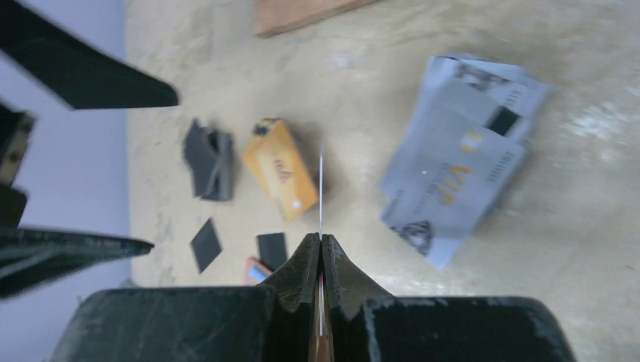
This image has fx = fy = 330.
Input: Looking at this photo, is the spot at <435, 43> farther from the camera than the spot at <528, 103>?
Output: yes
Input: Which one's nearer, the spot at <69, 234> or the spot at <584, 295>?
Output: the spot at <69, 234>
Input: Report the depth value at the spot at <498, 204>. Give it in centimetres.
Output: 20.6 cm
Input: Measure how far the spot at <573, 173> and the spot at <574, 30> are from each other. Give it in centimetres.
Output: 7.7 cm
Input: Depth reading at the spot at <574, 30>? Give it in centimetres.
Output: 17.6 cm
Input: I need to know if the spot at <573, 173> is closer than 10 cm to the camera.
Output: no
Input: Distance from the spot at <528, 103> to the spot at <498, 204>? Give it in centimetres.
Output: 6.8 cm
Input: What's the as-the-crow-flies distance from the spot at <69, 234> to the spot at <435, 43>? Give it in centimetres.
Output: 24.1 cm
